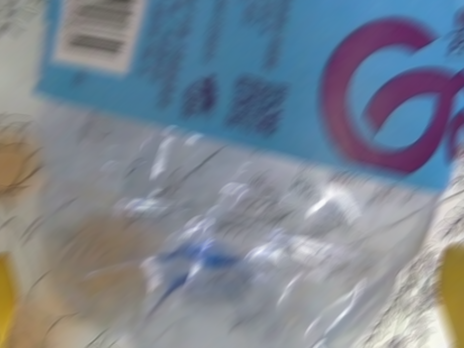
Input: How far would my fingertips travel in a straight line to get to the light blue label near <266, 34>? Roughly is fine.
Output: 5 cm.
